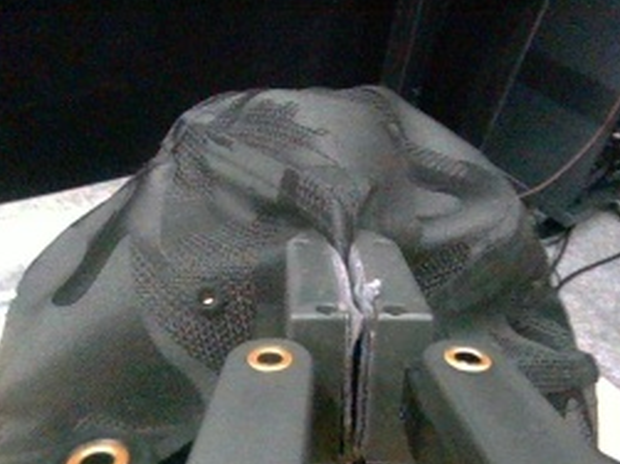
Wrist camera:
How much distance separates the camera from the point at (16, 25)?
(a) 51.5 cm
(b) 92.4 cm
(b) 92.4 cm
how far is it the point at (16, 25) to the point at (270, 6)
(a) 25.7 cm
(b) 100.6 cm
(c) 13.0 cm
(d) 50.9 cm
(d) 50.9 cm
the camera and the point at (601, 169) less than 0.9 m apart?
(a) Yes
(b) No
(b) No
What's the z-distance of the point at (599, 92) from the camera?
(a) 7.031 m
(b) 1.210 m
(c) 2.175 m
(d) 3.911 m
(b) 1.210 m
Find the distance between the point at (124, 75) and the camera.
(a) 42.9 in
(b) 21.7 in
(a) 42.9 in
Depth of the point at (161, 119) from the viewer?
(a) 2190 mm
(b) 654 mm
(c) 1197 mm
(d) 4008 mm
(c) 1197 mm
